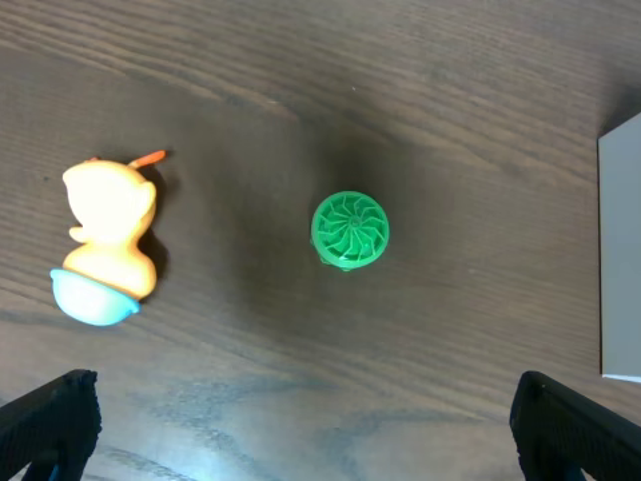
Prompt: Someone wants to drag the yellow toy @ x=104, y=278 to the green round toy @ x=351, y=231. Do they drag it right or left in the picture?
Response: Right.

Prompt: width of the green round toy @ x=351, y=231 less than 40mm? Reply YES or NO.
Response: NO.

